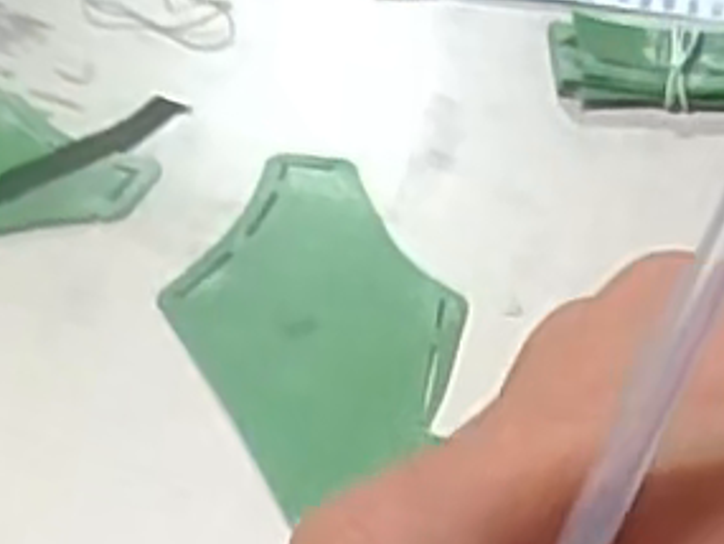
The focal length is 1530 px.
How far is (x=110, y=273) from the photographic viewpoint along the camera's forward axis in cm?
41.2

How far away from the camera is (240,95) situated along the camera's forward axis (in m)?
0.46

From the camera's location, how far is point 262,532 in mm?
347

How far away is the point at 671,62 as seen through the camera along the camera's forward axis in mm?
440

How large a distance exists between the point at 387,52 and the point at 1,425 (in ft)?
0.56

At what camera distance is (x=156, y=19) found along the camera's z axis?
495 mm

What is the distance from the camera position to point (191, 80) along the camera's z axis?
0.47 m

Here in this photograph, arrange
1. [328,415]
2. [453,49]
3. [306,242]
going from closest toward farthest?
[328,415], [306,242], [453,49]

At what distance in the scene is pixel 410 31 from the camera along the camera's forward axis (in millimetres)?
472

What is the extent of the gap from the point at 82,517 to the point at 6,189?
0.12 metres

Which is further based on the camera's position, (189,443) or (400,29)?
(400,29)

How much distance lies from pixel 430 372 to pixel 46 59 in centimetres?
18.3

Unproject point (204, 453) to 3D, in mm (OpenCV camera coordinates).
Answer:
(-38, 43, 364)

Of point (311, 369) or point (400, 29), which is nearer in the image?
point (311, 369)

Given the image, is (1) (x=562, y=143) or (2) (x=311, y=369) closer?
(2) (x=311, y=369)

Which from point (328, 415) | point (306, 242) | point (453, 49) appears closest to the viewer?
point (328, 415)

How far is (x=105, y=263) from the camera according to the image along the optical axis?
41.4 cm

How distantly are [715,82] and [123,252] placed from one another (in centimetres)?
17.2

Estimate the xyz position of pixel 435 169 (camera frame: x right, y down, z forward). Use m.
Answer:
(0.021, -0.029, 0.431)

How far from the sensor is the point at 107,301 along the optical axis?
15.96 inches

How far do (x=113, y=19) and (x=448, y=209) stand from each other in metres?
0.14

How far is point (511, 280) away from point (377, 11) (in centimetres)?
12.9

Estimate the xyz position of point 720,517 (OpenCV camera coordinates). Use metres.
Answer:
(0.032, 0.022, 0.140)
